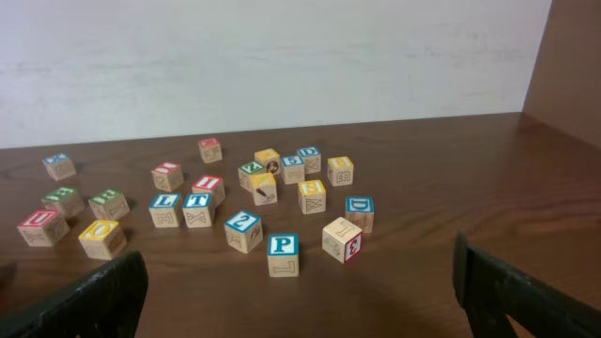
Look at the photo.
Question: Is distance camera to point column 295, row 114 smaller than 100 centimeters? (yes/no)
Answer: yes

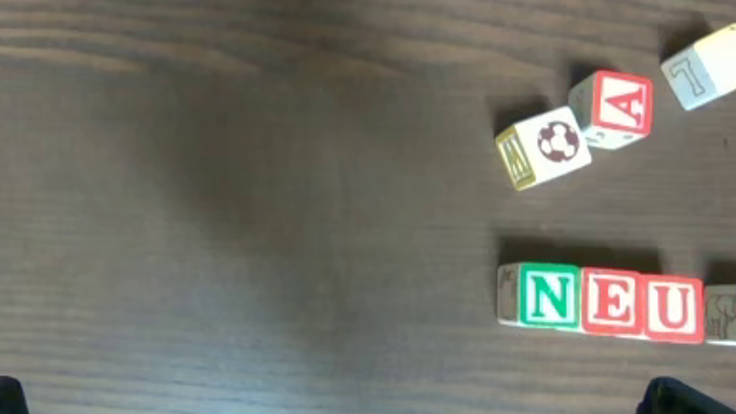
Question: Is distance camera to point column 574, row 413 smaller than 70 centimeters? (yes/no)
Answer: yes

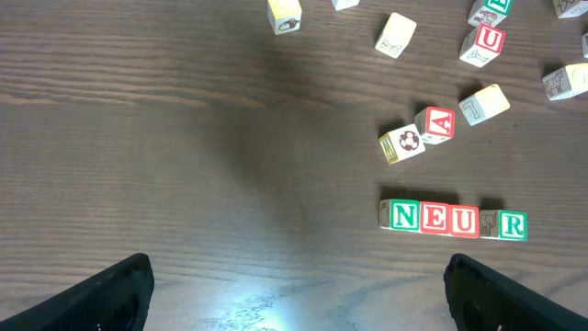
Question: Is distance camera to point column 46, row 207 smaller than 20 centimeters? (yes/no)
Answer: no

